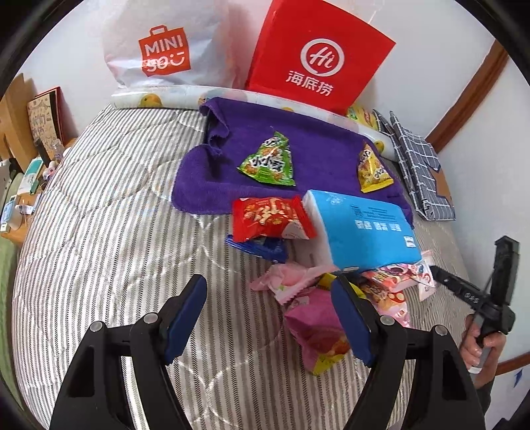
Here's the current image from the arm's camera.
The actual length of the red snack pack is close to 2.8 inches.
In reality, the red snack pack is 1.5 inches wide.
The distance separating the striped bed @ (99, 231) and the purple towel @ (317, 145) is roughly 14.2 inches.
